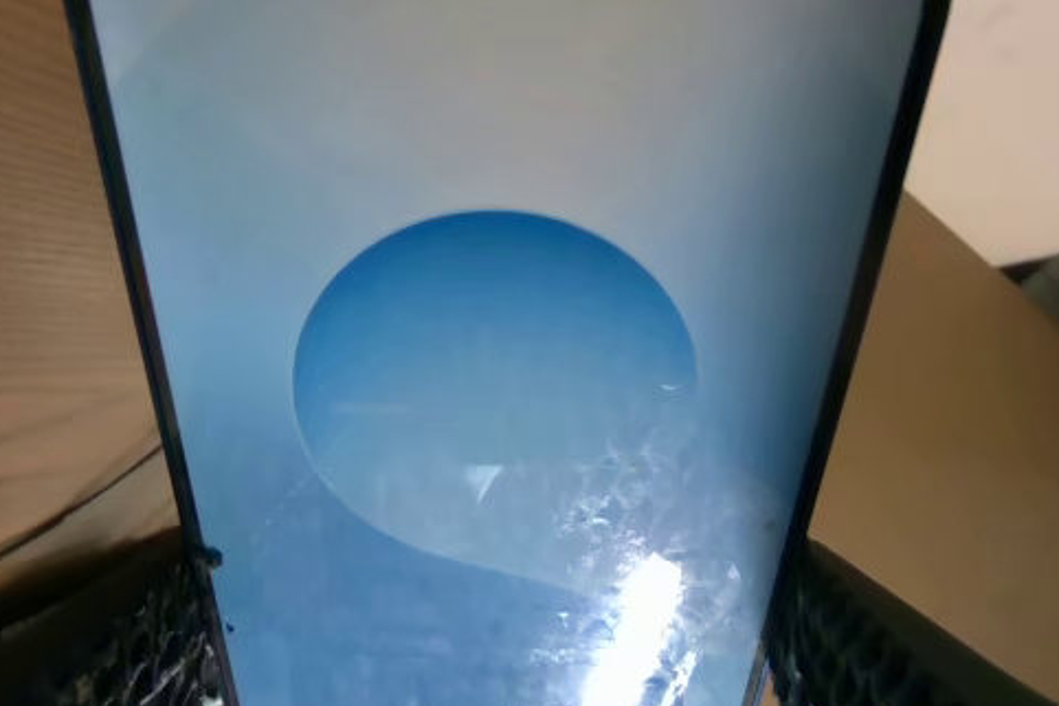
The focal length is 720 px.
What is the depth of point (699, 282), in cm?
7.4
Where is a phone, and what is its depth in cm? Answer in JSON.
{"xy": [506, 157], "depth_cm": 6.9}
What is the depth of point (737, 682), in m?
0.096
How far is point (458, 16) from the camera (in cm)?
6.4
